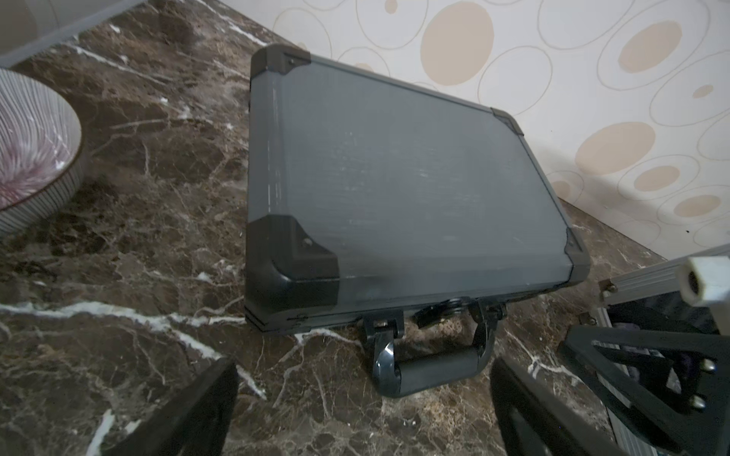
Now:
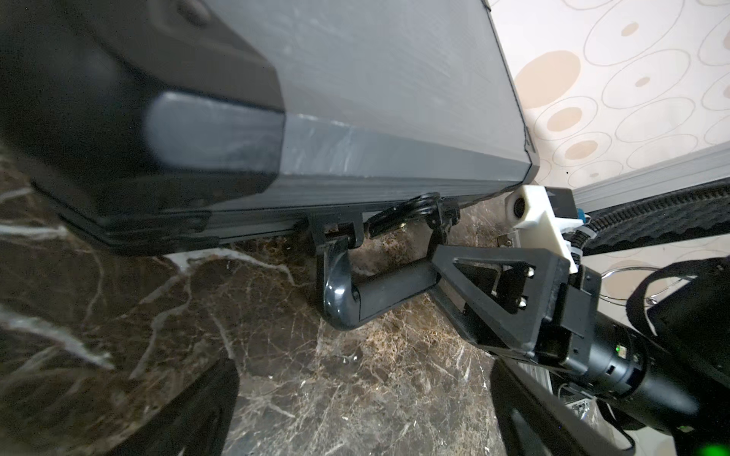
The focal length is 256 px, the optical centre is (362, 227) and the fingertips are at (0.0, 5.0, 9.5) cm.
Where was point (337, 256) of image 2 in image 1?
[385, 343]
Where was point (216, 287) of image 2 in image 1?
[317, 354]
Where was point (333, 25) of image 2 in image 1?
[371, 219]
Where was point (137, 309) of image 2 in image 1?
[278, 365]
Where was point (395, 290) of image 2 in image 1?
[433, 372]
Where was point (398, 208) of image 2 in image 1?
[434, 307]
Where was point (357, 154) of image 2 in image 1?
[382, 288]
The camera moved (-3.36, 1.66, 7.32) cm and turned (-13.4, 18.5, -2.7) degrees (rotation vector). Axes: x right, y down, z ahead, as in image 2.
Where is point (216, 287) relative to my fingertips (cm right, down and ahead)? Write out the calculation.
Same point in image 1: (317, 354)
Lens distortion: small
Corrected for the turn = (317, 354) rotated by (13.4, -18.5, 2.7) degrees = (226, 291)
Shift in x = 226 − 216 = 10 px
Pixels from centre = 226 − 362 = -136 px
Depth = (focal length × move right − pixels from centre × move ahead) ÷ shift = (256 × (-3.36) − (-136) × 7.32) ÷ 10 = (-860.16 − (-995.52)) ÷ 10 = 135.36 ÷ 10 = 13.5 cm
Right of the camera ≈ -7.7 cm
Down from the camera ≈ 3.0 cm
Offset = (right, down, depth) − fingertips = (-7.7, 3.0, 13.5) − (0.0, 5.0, 9.5) = (-7.7, -2.0, 4.0) cm
Would closing now pinch that exact spot? no
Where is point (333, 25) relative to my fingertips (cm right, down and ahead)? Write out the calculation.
Same point in image 1: (371, 219)
Lens distortion: small, but non-square pixels can throw off triangulation
Estimated depth ≈ 8.4 cm
Right of the camera ≈ -0.9 cm
Down from the camera ≈ -6.2 cm
Offset = (right, down, depth) − fingertips = (-0.9, -6.2, 8.4) − (0.0, 5.0, 9.5) = (-0.9, -11.2, -1.1) cm
Would closing now pinch that exact spot? no
